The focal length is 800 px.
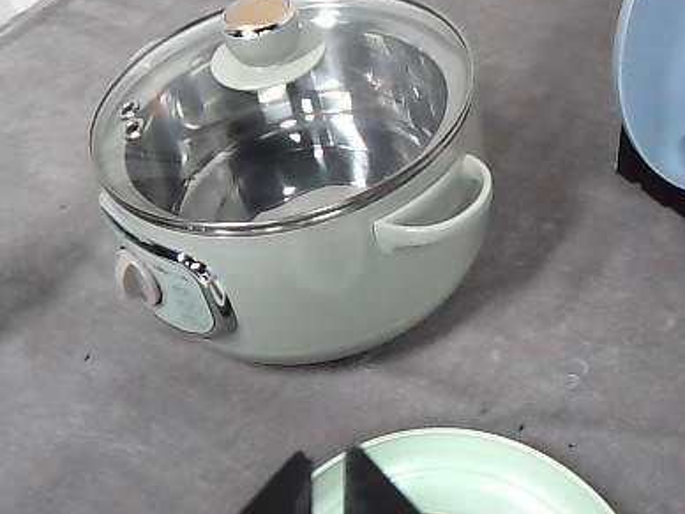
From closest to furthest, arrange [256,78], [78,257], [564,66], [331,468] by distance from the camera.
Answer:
[331,468] < [256,78] < [78,257] < [564,66]

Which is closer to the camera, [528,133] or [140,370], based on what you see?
[140,370]

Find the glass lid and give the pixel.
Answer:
(285,103)

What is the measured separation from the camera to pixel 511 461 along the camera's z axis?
430mm

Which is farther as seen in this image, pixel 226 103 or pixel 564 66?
pixel 564 66

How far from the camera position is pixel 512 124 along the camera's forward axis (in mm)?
656

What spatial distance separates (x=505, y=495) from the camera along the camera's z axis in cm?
42.5

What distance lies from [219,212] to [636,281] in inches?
11.30

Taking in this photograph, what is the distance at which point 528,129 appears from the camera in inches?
25.48

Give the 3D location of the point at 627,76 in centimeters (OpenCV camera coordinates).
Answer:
(17.2, -10.8, 49.1)

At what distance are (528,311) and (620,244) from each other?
0.276ft

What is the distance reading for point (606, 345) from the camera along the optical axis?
49.3 centimetres

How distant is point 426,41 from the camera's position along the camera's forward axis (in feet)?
1.74

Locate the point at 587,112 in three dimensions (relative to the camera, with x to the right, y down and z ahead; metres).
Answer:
(0.195, -0.115, 0.649)

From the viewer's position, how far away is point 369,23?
55.8 cm

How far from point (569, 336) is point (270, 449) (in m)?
0.20

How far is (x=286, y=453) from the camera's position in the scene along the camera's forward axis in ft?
1.57

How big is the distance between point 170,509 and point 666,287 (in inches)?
13.32
